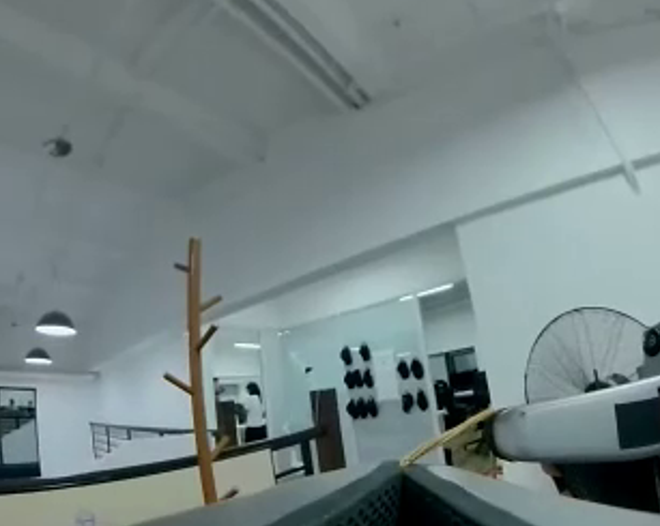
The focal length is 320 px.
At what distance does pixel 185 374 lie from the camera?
4.07m

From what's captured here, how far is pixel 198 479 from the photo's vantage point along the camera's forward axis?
139.4 cm

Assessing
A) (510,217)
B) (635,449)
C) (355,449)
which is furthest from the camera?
(355,449)

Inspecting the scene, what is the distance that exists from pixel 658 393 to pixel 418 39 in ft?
8.89

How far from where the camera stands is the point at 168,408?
4320 millimetres

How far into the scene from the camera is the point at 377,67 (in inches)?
90.91

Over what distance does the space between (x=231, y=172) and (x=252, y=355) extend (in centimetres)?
319.3

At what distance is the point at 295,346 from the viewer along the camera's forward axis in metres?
5.28

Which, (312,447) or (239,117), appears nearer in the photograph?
(312,447)

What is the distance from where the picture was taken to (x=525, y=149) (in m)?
1.71

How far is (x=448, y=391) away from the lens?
183.61 inches

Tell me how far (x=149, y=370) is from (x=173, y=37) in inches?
180.83

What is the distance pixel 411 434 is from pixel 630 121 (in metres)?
3.96

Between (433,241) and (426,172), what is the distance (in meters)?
0.47

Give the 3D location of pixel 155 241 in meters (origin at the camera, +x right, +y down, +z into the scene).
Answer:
(-2.535, -0.348, 4.630)

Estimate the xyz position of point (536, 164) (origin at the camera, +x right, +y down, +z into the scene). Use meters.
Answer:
(1.183, -0.621, 1.648)

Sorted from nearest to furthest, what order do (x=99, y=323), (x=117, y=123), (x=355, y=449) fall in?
(x=117, y=123) < (x=355, y=449) < (x=99, y=323)

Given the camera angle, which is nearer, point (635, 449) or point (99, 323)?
point (635, 449)

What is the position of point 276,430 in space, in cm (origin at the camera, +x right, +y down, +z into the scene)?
(-92.1, 260.2, 473.5)

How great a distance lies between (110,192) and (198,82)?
192.7cm

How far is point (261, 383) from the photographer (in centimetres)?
505.4

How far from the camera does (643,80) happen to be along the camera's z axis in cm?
127.0

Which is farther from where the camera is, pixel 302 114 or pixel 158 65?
pixel 302 114
